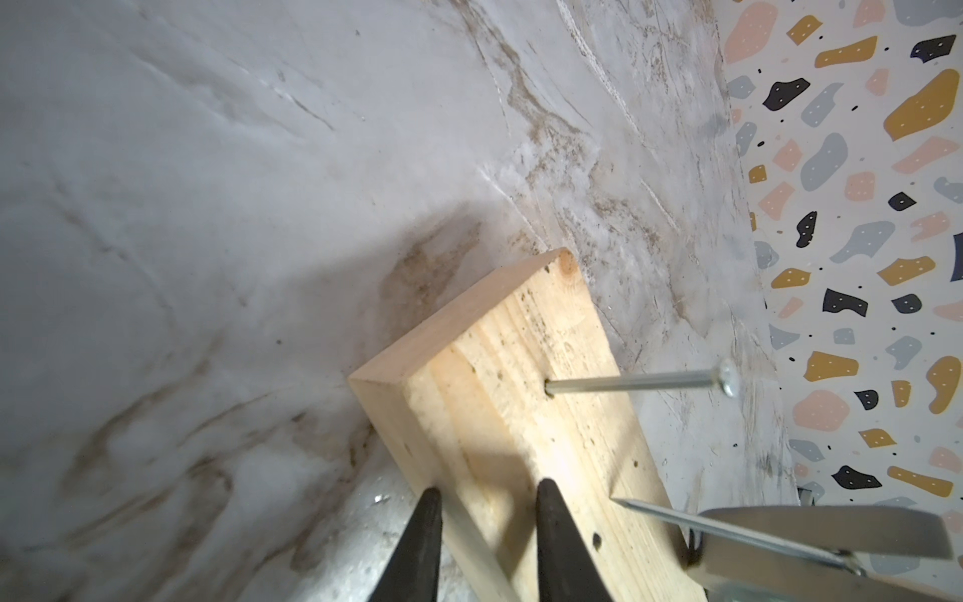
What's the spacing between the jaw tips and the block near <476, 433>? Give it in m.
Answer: 0.026 m.
